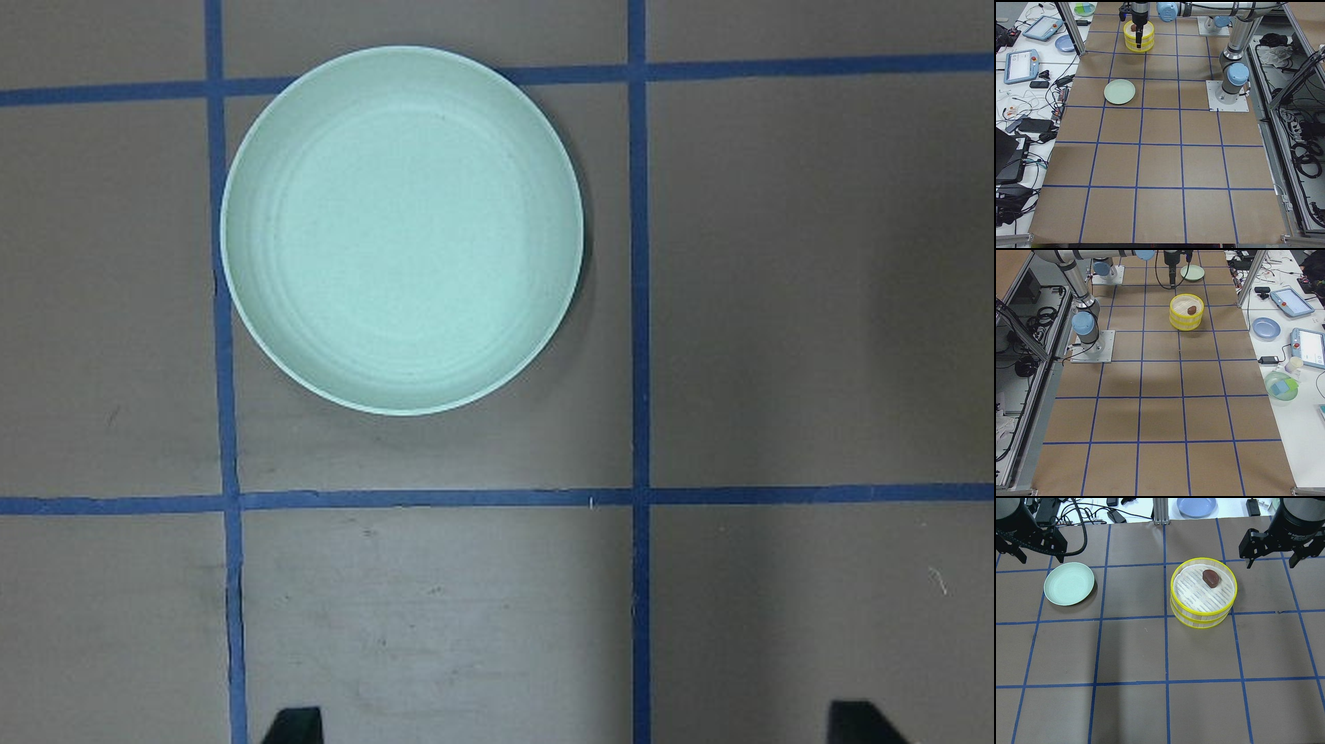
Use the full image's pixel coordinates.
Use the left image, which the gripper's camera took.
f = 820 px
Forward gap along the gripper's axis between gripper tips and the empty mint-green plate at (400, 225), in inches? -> About 12.8 inches along the axis.
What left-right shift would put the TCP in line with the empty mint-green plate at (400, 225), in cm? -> Around 7.3 centimeters to the left.
